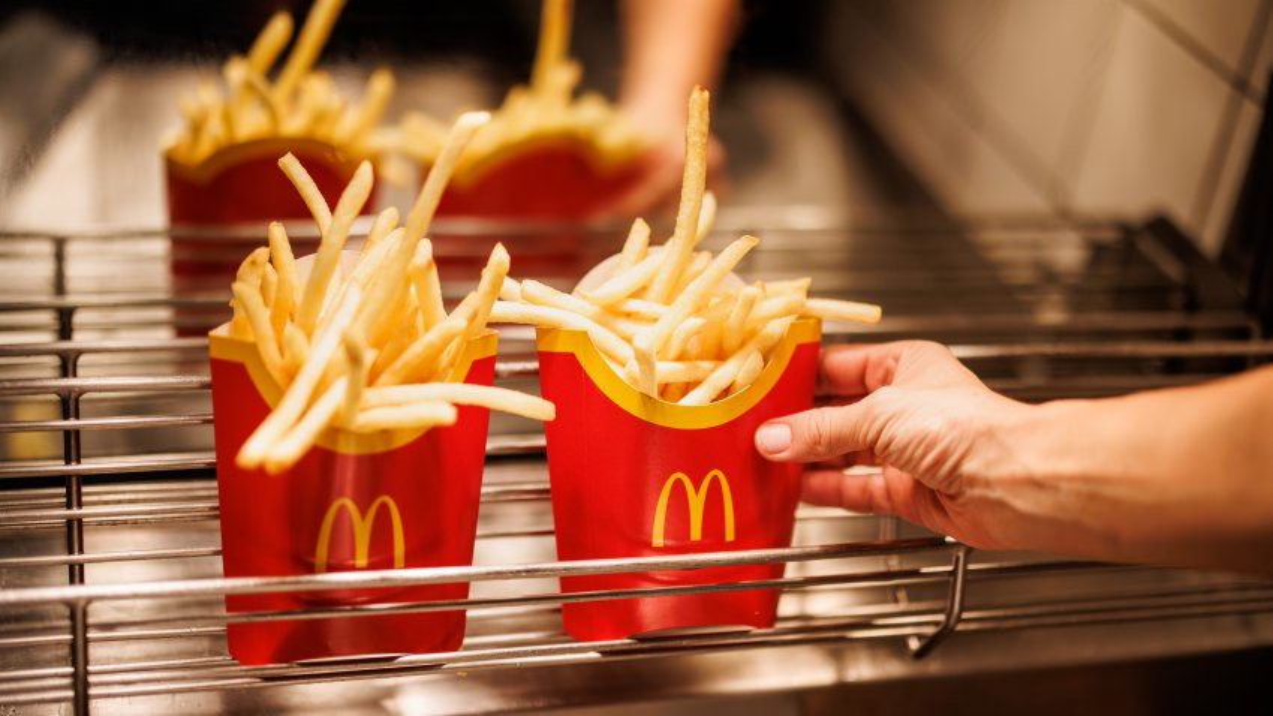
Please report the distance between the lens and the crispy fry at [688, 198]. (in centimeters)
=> About 67.8 centimeters from the camera.
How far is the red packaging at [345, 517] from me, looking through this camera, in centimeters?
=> 63.7 centimeters.
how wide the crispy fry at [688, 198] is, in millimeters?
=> Maybe 8 millimeters.
